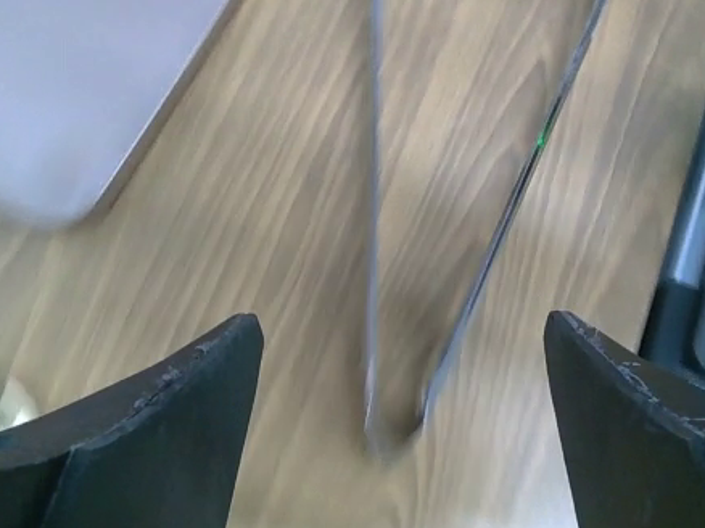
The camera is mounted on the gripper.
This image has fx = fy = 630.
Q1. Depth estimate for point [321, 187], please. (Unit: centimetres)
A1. 26.2 centimetres

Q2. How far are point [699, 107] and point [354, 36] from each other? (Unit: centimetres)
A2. 15.5 centimetres

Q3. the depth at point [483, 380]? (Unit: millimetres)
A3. 239 millimetres

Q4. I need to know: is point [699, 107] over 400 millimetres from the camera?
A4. no

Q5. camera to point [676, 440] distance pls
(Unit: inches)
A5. 3.0 inches

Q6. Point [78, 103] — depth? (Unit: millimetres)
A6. 277 millimetres

